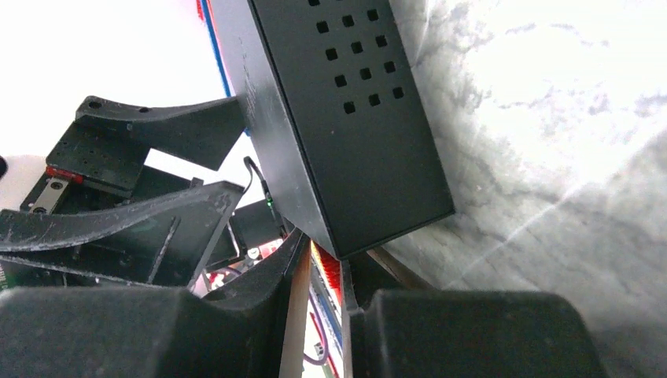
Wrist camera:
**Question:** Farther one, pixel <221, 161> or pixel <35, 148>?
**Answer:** Pixel <35, 148>, by depth.

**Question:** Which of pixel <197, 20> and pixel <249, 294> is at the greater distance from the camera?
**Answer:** Looks like pixel <197, 20>.

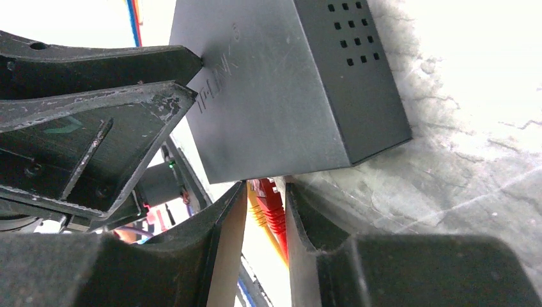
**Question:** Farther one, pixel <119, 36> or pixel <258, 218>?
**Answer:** Pixel <119, 36>, by depth.

